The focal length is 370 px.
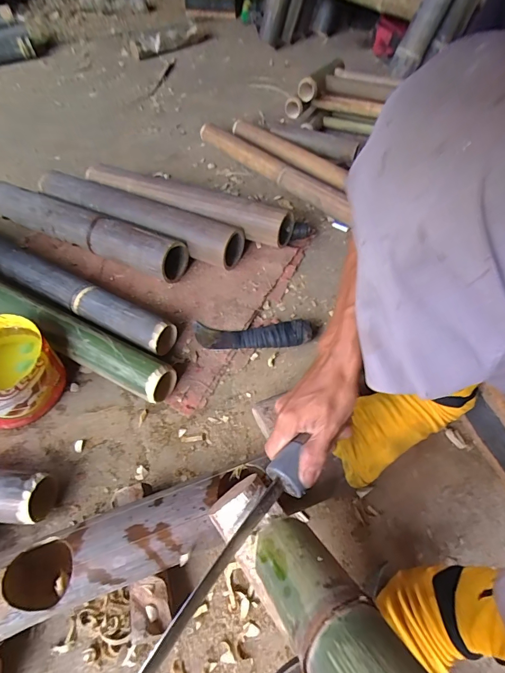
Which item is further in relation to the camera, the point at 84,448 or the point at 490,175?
the point at 84,448

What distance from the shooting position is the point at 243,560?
365 mm

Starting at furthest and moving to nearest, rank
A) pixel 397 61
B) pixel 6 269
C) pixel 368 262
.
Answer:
pixel 397 61
pixel 6 269
pixel 368 262

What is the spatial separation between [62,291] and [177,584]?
0.496 meters

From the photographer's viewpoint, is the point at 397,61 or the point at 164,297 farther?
the point at 397,61

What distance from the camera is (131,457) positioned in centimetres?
54.7

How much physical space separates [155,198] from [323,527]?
2.217ft

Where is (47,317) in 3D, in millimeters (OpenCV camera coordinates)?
(-340, -32, 613)

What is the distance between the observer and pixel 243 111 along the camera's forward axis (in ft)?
3.767

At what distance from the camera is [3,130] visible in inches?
46.89

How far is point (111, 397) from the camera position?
602 mm

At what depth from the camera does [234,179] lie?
922 millimetres

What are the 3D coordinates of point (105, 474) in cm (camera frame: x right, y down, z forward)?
(-21.1, 19.9, 53.1)

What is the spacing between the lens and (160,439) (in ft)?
1.844

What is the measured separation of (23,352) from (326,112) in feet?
2.938

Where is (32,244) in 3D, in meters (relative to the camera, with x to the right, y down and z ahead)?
(-0.490, -0.204, 0.822)

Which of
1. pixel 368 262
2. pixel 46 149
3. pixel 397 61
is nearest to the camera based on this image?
pixel 368 262

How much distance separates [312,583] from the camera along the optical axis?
27.7 centimetres

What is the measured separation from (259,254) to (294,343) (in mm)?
224

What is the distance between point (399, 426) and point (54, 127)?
136.9 cm

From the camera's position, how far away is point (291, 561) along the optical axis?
0.986 ft

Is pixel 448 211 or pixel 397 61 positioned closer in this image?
pixel 448 211

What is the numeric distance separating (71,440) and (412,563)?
0.500 m
